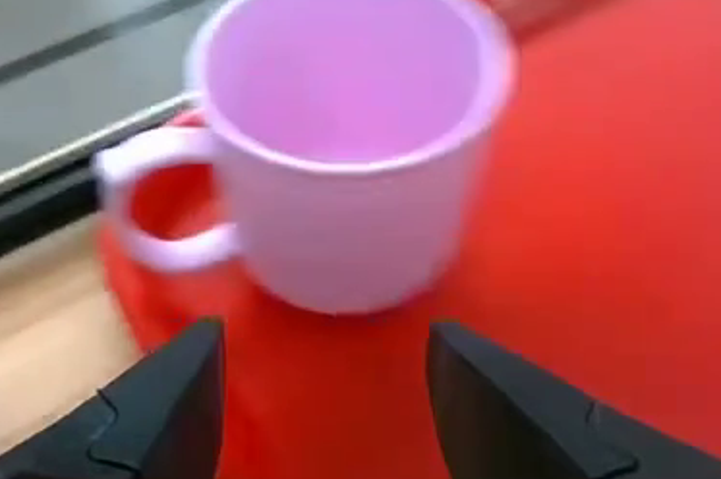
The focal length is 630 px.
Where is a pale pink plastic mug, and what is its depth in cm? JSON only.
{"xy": [354, 62], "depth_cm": 21.6}
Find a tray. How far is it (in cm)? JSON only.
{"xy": [675, 265], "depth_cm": 23.7}
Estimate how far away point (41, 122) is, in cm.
158.7
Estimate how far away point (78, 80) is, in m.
1.667
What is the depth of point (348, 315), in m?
0.233
